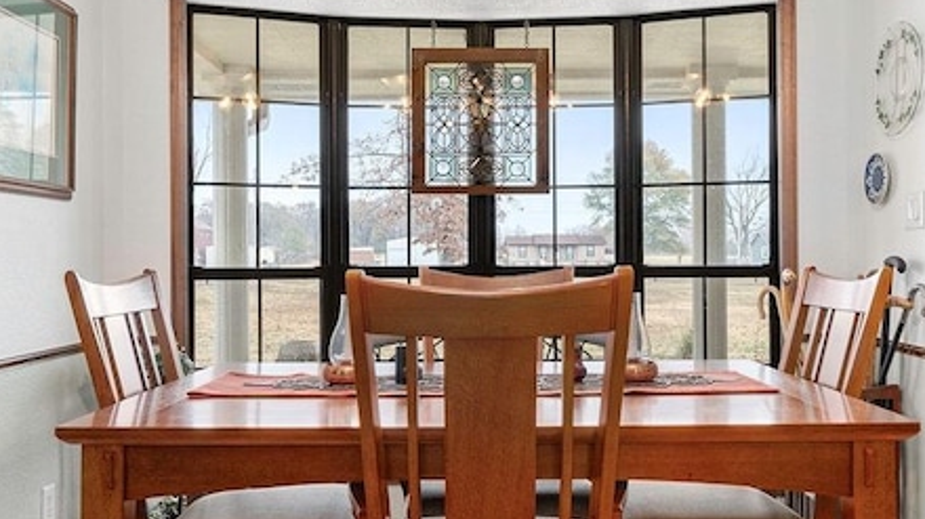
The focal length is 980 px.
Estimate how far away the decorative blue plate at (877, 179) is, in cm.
340.4
